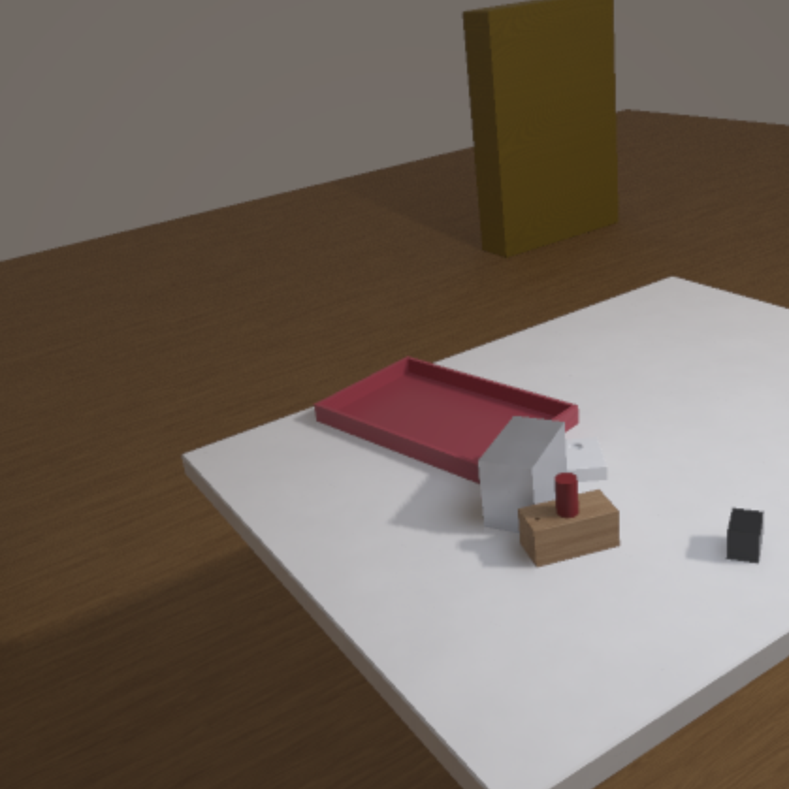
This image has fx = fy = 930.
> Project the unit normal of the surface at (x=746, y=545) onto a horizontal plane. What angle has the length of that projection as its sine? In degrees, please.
Approx. 90°
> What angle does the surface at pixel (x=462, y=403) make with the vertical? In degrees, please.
Approx. 90°
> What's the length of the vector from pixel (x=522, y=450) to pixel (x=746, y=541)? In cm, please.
Approx. 22cm
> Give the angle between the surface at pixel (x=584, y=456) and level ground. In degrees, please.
Approx. 3°
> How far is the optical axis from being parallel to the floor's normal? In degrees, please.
Approx. 65°
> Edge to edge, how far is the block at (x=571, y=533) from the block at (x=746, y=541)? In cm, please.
Approx. 10cm
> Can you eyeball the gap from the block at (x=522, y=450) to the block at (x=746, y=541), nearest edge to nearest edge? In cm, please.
Approx. 17cm
